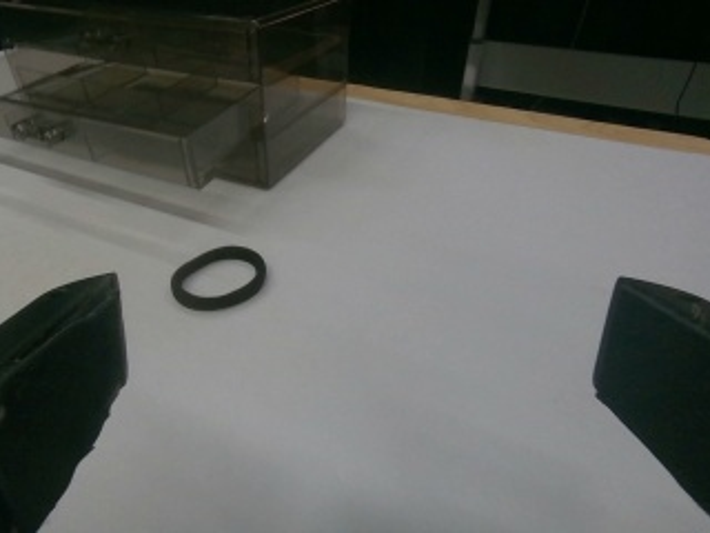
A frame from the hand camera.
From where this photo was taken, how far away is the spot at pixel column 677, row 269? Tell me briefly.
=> 0.280 metres, roughly.
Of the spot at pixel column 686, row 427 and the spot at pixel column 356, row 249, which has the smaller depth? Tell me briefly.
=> It's the spot at pixel column 686, row 427.
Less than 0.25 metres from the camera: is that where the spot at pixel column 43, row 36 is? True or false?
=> False.
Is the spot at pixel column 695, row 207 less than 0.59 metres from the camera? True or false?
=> True.
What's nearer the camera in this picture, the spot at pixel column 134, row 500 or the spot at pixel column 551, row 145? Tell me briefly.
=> The closer one is the spot at pixel column 134, row 500.
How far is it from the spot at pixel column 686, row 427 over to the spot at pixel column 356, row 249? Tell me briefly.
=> approx 0.212 metres
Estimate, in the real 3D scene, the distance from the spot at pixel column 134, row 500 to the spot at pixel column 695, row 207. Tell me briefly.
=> Looks like 0.364 metres.
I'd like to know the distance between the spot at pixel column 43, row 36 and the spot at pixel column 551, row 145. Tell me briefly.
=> Just about 0.396 metres.
